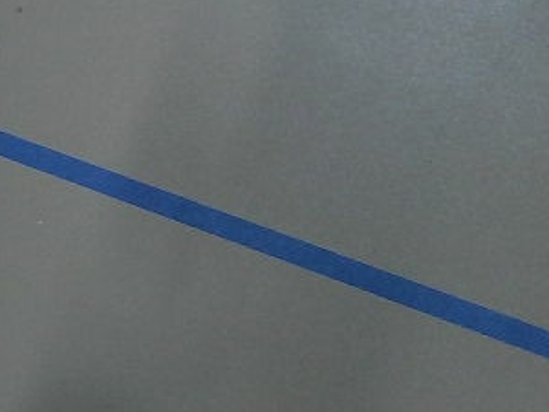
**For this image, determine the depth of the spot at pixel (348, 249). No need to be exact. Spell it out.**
Thirteen inches

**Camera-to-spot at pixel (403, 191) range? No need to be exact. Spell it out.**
Thirteen inches

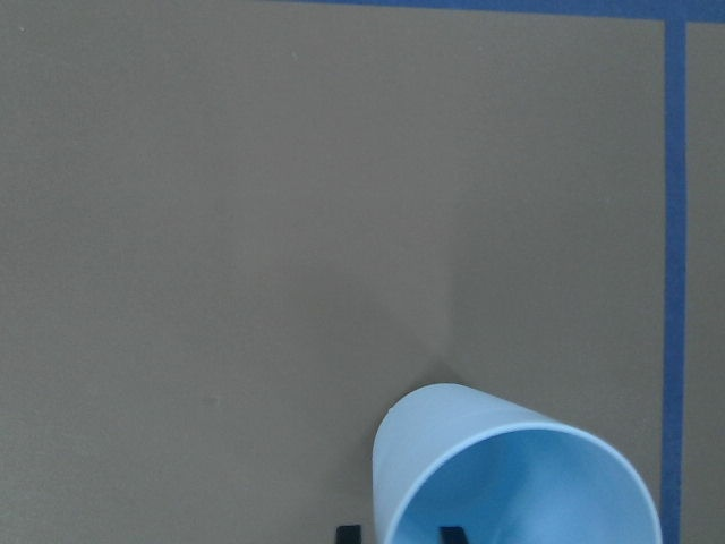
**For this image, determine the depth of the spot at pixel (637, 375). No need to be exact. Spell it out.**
Nine inches

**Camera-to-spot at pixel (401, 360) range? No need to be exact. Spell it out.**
Nine inches

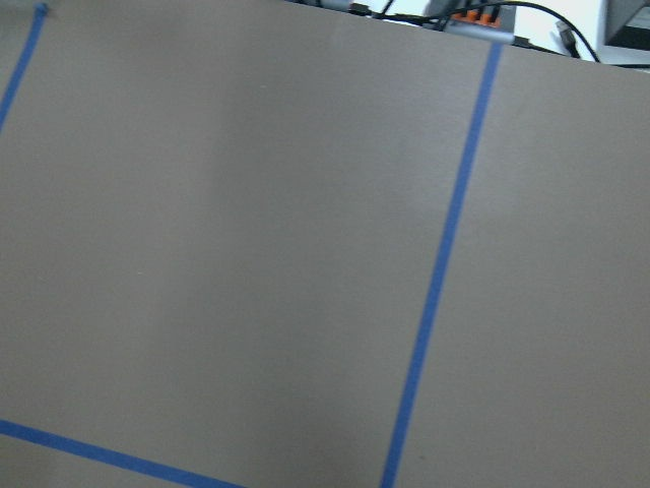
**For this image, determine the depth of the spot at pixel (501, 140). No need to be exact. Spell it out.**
Fifteen inches

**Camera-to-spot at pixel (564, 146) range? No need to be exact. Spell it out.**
Fifteen inches

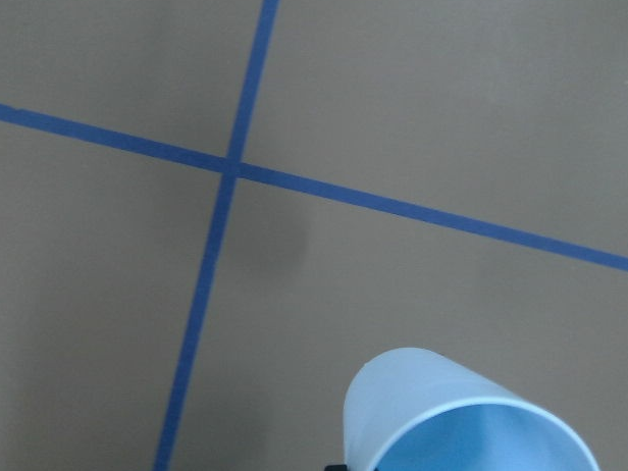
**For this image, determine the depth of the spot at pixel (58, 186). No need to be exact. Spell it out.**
Twelve inches

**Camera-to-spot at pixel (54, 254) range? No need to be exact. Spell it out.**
Twelve inches

